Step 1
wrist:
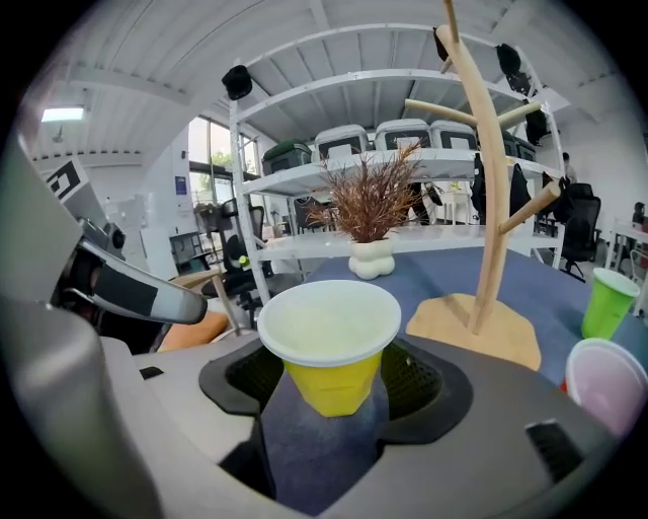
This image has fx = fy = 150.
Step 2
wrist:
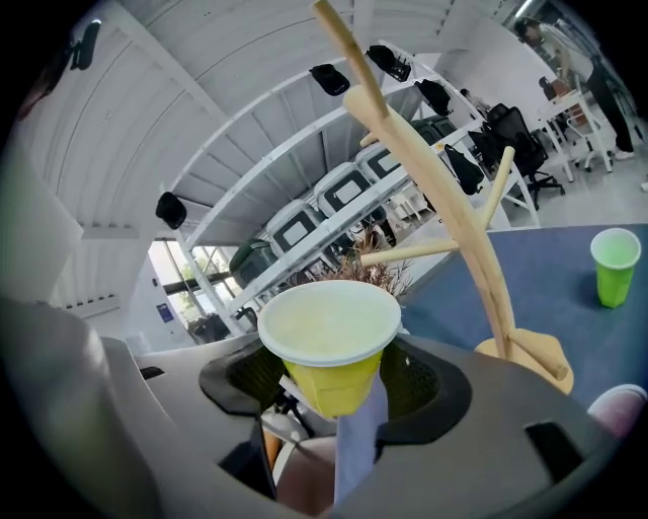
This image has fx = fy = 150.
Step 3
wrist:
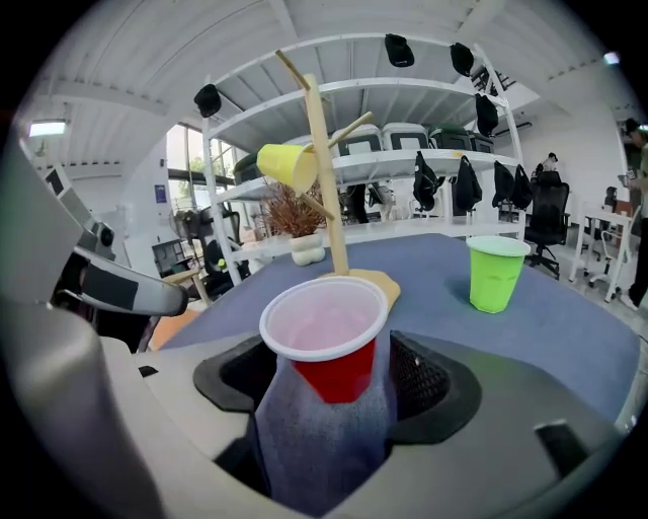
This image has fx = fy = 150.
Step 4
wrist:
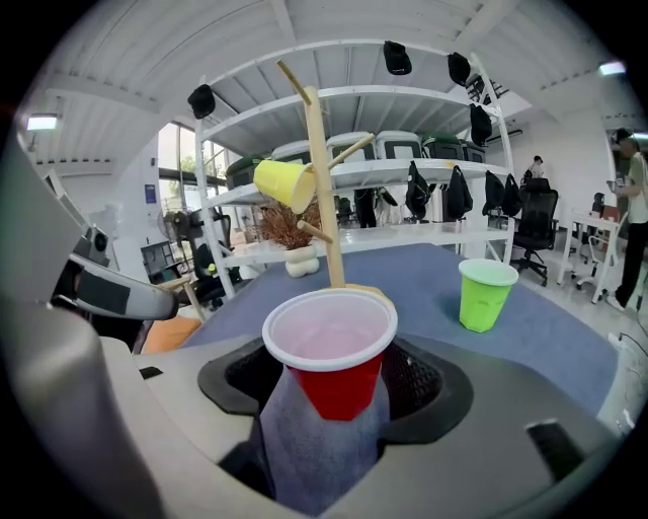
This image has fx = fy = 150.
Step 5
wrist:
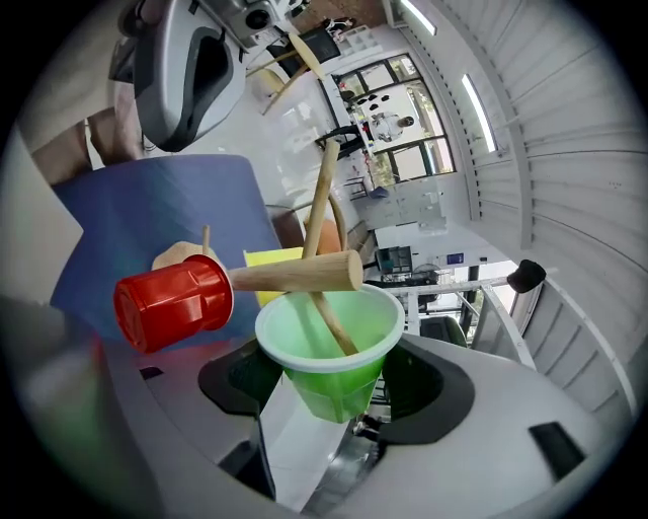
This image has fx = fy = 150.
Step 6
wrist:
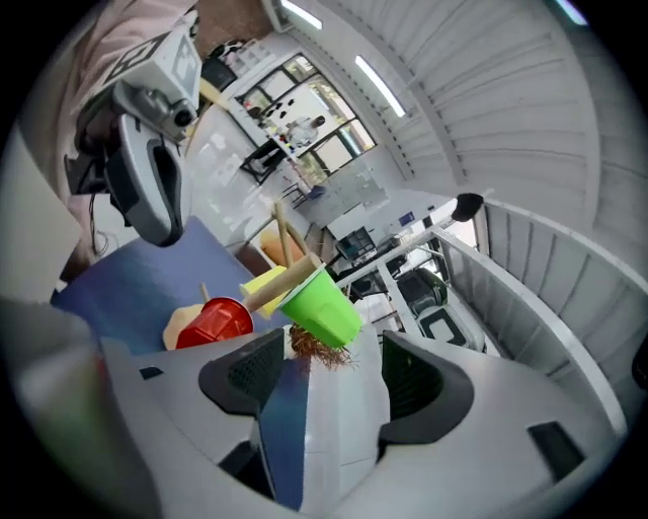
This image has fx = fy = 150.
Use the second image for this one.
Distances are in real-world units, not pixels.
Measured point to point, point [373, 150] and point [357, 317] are 94 centimeters apart.
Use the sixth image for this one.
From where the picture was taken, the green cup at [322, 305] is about 14 centimeters away.
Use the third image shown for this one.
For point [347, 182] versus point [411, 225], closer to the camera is point [411, 225].
